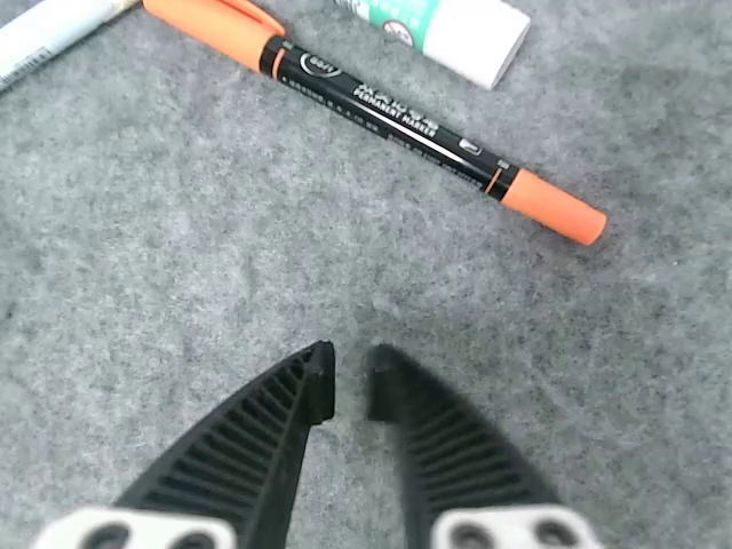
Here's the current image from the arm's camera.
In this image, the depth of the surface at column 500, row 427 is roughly 13 cm.
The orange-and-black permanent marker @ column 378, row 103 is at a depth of 14 cm.
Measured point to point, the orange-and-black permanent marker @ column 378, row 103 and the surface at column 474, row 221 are 4 cm apart.
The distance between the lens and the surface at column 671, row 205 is 14 cm.
